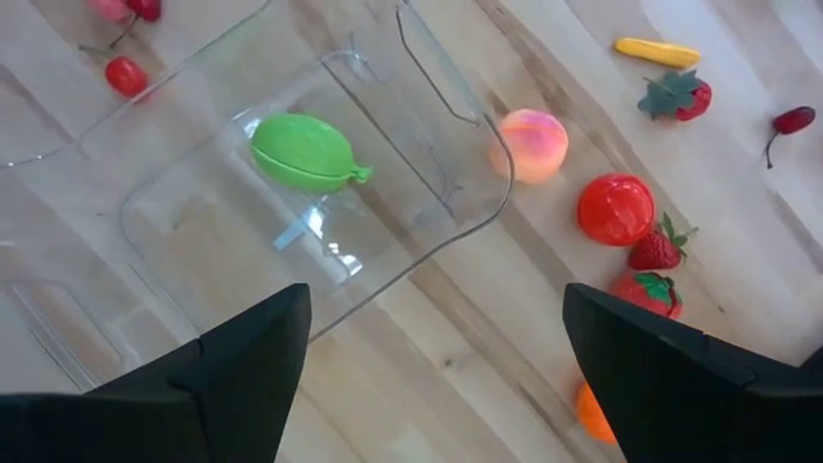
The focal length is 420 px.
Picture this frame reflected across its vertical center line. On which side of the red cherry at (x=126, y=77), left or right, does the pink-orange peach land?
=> left
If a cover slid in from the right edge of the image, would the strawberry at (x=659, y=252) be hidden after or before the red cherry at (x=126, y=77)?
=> before
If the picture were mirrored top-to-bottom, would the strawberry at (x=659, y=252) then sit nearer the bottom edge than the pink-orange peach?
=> no
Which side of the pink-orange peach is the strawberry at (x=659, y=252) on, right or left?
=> right
